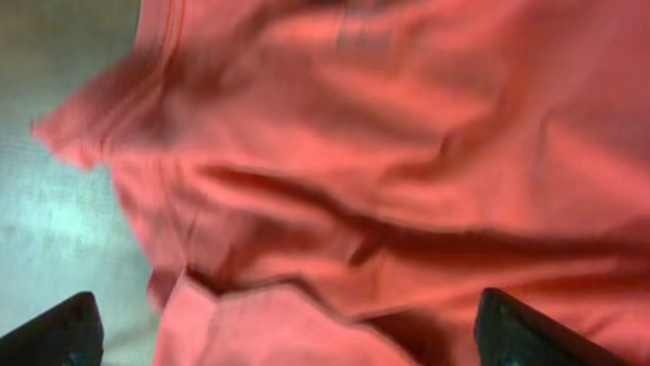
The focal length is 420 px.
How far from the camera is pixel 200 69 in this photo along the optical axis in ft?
0.653

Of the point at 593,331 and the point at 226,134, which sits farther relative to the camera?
the point at 593,331

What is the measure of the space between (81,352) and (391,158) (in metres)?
0.156

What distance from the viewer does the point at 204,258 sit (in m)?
0.242

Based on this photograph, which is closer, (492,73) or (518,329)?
(518,329)

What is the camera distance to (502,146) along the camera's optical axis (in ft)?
0.659

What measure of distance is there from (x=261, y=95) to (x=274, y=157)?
0.106 ft

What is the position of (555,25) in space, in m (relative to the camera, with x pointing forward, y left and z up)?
(0.174, -0.093, 0.064)

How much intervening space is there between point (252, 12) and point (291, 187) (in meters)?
0.088

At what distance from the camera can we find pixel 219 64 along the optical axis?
197 mm

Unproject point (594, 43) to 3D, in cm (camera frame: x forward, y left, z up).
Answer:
(17.5, -10.8, 5.6)

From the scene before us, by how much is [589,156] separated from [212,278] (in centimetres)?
20.4

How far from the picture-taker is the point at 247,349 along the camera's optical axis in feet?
0.870

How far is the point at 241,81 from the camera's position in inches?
7.86

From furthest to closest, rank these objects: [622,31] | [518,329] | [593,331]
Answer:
1. [593,331]
2. [622,31]
3. [518,329]

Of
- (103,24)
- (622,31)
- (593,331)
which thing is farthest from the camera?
(593,331)

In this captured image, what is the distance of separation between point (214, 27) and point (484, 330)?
0.541 ft

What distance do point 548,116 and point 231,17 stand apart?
0.149 meters

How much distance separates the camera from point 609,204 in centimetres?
20.7

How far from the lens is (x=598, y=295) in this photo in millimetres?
226

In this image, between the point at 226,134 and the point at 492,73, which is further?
the point at 226,134

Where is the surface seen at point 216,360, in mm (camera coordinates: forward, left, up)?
(271, 71, -114)

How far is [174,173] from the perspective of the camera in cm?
22.2
